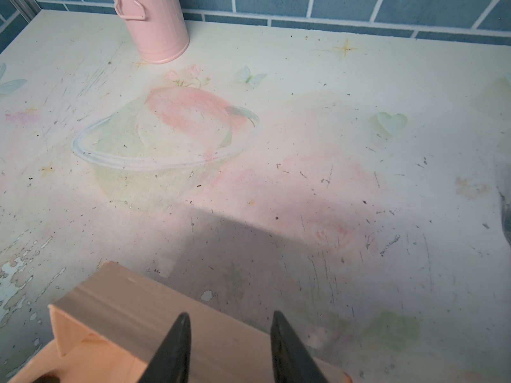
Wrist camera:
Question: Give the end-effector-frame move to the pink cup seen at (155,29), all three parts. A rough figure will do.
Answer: Move 104 mm left, 156 mm up and 339 mm forward.

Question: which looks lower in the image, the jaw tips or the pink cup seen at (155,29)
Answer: The jaw tips are lower in the image.

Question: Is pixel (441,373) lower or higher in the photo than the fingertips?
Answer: In the photo, pixel (441,373) appears lower than the fingertips.

